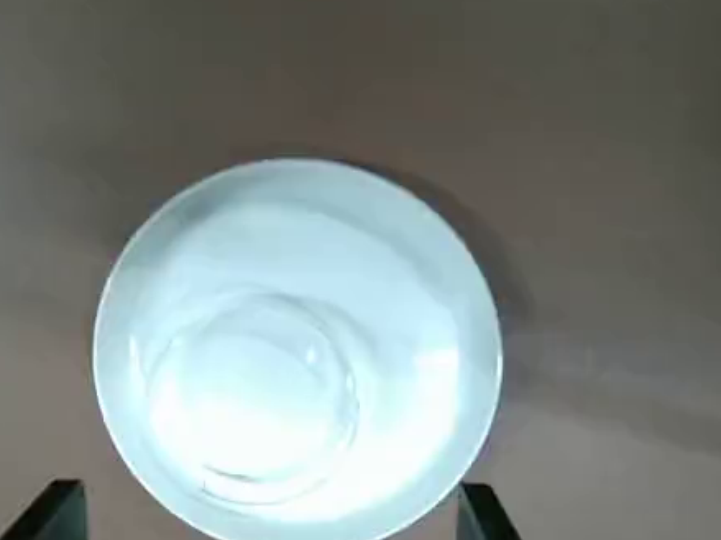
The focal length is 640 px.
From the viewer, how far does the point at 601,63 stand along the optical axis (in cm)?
29.7

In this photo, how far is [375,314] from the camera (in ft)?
1.00

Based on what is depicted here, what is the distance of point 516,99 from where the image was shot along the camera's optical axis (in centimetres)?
29.8

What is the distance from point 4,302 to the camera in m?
0.30

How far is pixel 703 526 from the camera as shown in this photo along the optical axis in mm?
328

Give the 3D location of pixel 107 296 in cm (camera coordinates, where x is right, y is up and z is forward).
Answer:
(-11.8, -1.2, 28.8)

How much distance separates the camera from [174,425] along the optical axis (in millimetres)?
308

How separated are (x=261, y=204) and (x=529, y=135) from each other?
0.416 ft

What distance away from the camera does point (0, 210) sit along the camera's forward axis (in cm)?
29.5

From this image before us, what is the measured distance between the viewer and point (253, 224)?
0.972 ft

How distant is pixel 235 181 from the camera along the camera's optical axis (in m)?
0.29

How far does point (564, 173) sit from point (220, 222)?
160 millimetres

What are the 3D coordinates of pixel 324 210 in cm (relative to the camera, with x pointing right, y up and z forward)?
(-1.7, 2.7, 29.7)

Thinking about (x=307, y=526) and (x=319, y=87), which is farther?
(x=307, y=526)

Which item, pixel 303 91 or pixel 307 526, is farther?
pixel 307 526

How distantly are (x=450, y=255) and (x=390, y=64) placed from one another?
0.09 metres

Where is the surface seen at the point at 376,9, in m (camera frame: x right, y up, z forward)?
(0.007, 0.117, 0.290)

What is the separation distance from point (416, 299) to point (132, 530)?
0.19 m

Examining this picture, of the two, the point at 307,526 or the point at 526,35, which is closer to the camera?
the point at 526,35

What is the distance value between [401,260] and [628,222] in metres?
0.11

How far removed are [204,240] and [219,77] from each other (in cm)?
7.5
